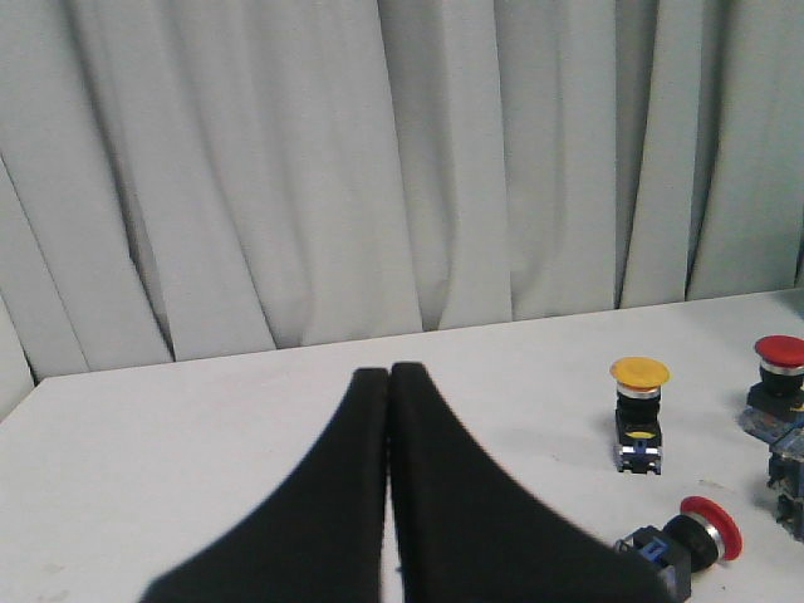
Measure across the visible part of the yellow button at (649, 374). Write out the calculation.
Actual span ≈ 3.9 cm
Edges: (612, 374), (671, 374)
Apparent span = 671 − 612 = 59 px
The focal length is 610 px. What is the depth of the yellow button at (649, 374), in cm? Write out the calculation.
Distance = focal length × actual span / apparent span = 610 × 3.9 / 59 = 40.3 cm
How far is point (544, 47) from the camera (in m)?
0.585
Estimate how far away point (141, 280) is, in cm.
63.8
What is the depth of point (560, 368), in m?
0.605
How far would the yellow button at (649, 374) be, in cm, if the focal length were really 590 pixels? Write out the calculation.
Distance = focal length × actual span / apparent span = 590 × 3.9 / 59 = 39.0 cm
